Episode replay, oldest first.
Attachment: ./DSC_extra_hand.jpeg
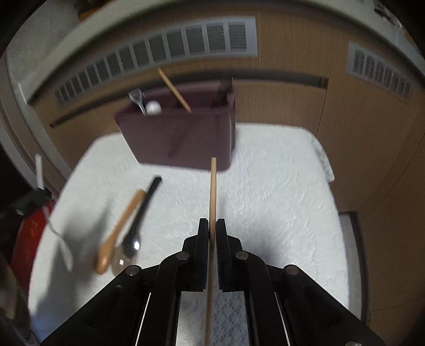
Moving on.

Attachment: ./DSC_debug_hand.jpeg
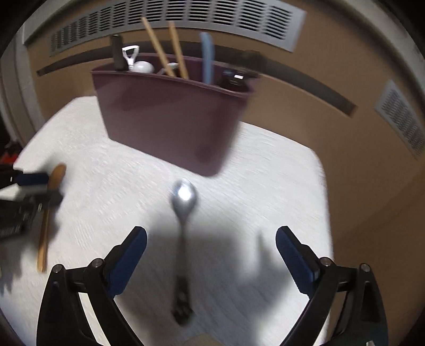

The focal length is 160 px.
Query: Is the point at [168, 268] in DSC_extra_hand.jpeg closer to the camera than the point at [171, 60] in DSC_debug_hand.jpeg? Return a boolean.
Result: True
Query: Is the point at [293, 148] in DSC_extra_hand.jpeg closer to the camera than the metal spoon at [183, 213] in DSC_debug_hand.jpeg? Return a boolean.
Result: False
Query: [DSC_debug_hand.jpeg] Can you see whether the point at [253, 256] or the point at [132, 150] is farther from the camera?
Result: The point at [132, 150]
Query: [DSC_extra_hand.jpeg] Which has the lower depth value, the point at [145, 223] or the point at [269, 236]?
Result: The point at [269, 236]
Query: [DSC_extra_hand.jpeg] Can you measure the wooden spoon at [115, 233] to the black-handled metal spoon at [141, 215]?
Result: 1.9 inches
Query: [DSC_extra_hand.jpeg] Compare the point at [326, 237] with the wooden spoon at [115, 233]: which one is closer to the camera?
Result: The point at [326, 237]
